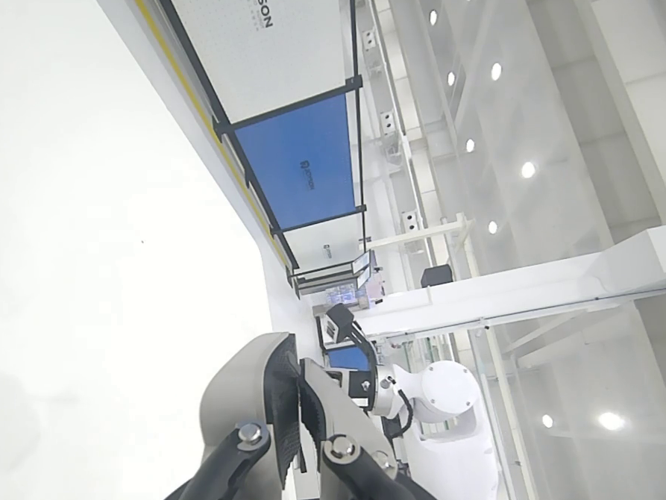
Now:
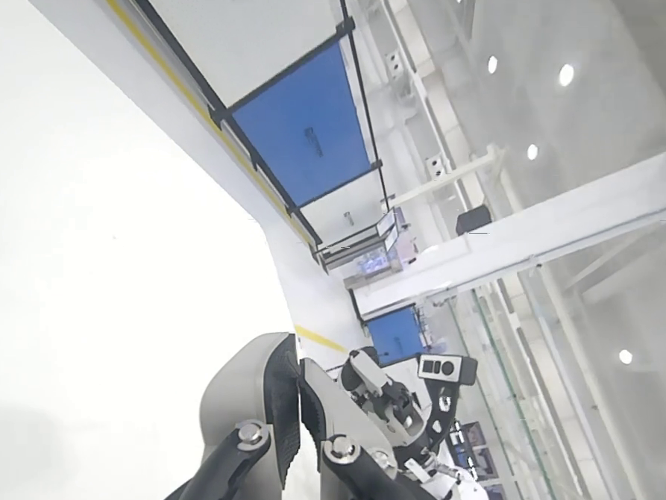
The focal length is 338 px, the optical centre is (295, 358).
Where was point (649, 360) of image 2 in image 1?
[566, 427]
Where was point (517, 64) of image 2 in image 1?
[490, 150]
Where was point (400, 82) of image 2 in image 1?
[390, 140]
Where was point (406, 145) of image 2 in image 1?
[388, 196]
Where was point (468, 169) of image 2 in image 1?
[438, 230]
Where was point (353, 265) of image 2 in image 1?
[324, 295]
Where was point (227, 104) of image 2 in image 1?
[232, 121]
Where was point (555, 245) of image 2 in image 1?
[502, 313]
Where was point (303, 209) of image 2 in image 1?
[287, 233]
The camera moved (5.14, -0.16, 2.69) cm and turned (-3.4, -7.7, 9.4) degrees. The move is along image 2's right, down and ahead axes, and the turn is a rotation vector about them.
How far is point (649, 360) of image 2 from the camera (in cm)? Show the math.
Match in image 1: (566, 427)
Lens distortion: too large to triangulate
Depth ≈ 356.7 cm
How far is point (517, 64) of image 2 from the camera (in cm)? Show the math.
Match in image 1: (490, 150)
Lens distortion: too large to triangulate
Depth ≈ 379.3 cm
